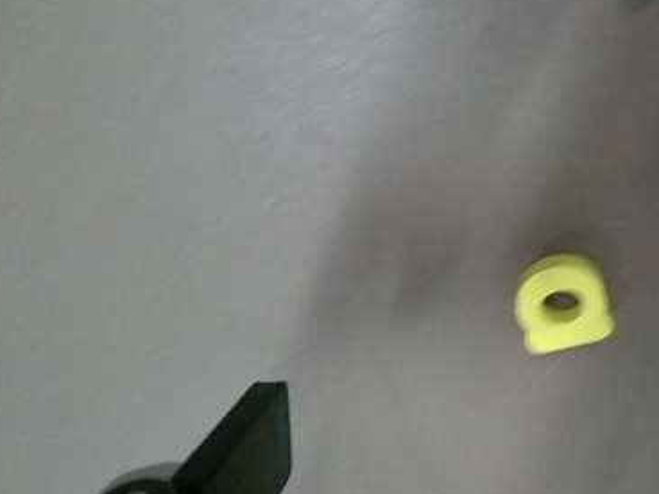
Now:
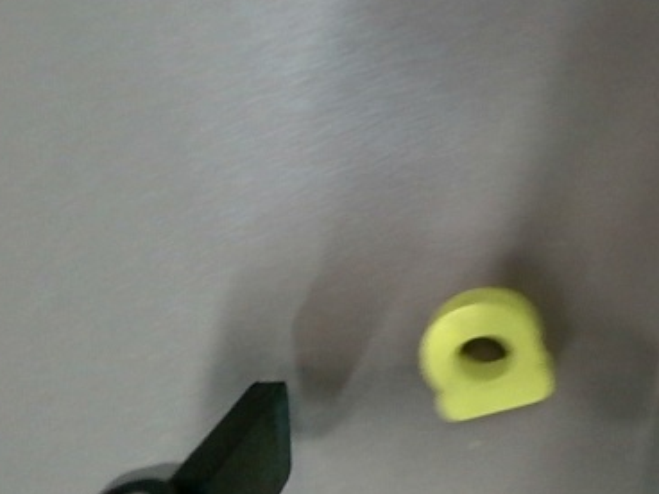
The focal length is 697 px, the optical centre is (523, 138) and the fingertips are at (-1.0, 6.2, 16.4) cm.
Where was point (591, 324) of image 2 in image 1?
[645, 285]
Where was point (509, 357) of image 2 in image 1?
[581, 306]
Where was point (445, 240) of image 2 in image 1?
[523, 208]
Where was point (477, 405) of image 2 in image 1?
[555, 341]
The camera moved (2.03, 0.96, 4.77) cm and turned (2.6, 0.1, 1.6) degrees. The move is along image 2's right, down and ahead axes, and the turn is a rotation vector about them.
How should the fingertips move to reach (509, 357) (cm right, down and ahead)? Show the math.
Same point in image 1: (581, 306)
Lens distortion: small
Without the rotation = (581, 306) rotated by (-2.6, -0.1, -1.6) degrees = (586, 338)
Disparity in x = 586 - 509 = 77 px
Pixels from centre = 586 - 523 = 63 px
Depth = (focal length × move right - pixels from centre × move ahead) / disparity = (697 × 2.03 - 63 × 4.77) / 77 = (1414.91 - 300.51) / 77 = 1114.4 / 77 = 14.5 cm
Right of the camera = (x - centre x) × depth / focal length = (509 - 523) × 14.5 / 697 = -0.3 cm
Down from the camera = (y - centre y) × depth / focal length = (357 - 138) × 14.5 / 697 = 4.6 cm
From the fingertips = (right, down, depth) - fingertips = (-0.3, 4.6, 14.5) - (-1.0, 6.2, 16.4) = (0.7, -1.6, -1.9) cm
Is that point where the fingertips would close? no
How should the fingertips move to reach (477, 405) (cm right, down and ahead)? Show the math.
Same point in image 1: (555, 341)
Lens distortion: small
Without the rotation = (555, 341) rotated by (-2.6, -0.1, -1.6) degrees = (560, 375)
Disparity in x = 560 - 477 = 83 px
Pixels from centre = 560 - 523 = 37 px
Depth = (focal length × move right - pixels from centre × move ahead) / disparity = (697 × 2.03 - 37 × 4.77) / 83 = (1414.91 - 176.49) / 83 = 1238.42 / 83 = 14.9 cm
Right of the camera = (x - centre x) × depth / focal length = (477 - 523) × 14.9 / 697 = -1.0 cm
Down from the camera = (y - centre y) × depth / focal length = (405 - 138) × 14.9 / 697 = 5.7 cm
From the fingertips = (right, down, depth) - fingertips = (-1.0, 5.7, 14.9) - (-1.0, 6.2, 16.4) = (0.0, -0.5, -1.5) cm
Is that point where the fingertips would close? yes
